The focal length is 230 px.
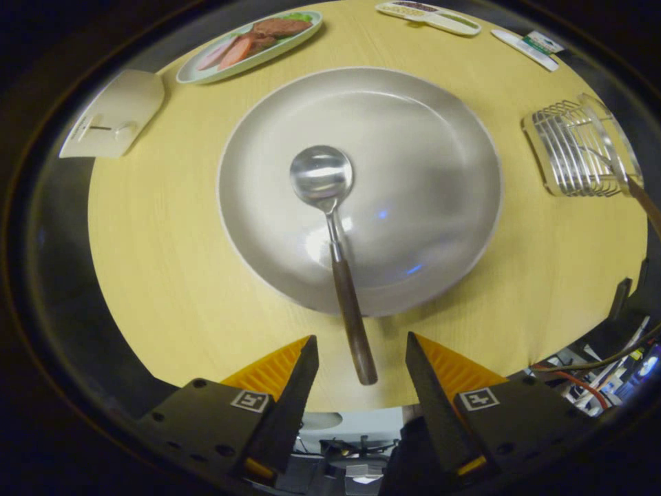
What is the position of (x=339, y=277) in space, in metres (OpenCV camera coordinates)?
(0.006, 0.021, 0.140)

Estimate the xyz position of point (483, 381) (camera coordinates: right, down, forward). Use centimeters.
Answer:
(6.6, 7.0, 6.7)

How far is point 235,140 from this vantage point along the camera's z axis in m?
0.140

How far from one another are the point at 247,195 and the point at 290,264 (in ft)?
0.224

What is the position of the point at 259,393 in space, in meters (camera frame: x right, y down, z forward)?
(-0.032, 0.066, 0.070)

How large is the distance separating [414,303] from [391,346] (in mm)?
67

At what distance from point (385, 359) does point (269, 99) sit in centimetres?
26.6

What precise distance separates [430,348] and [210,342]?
0.227 metres

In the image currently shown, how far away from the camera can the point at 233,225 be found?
0.495ft

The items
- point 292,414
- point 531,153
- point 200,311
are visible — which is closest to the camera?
point 292,414

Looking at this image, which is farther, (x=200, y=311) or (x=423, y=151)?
(x=200, y=311)

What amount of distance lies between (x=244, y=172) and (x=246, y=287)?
0.110 m

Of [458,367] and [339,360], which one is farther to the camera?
[339,360]

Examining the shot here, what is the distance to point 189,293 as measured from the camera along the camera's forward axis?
0.202 meters

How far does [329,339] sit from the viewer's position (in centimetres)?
18.2

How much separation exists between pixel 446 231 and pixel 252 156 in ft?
0.523

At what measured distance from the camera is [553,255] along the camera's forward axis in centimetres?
13.9

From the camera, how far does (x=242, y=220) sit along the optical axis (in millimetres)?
158

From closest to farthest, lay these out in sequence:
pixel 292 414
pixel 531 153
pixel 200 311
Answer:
pixel 292 414, pixel 531 153, pixel 200 311

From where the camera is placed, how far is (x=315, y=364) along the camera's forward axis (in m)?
0.129

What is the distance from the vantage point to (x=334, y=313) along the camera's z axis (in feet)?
0.468

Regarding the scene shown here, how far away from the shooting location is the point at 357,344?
13.0 centimetres
